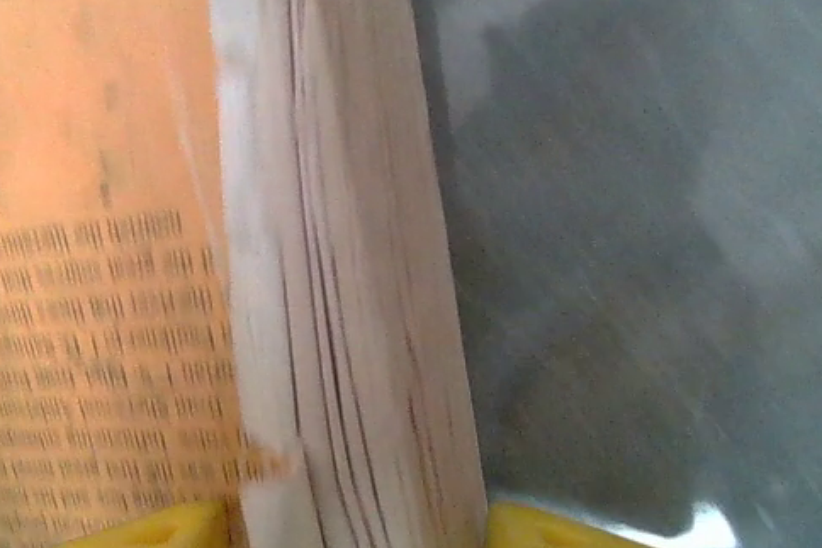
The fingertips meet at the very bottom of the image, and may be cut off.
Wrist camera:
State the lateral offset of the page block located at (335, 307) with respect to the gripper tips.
Left 0.003 metres
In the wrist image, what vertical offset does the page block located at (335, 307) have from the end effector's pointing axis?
Up 0.039 metres
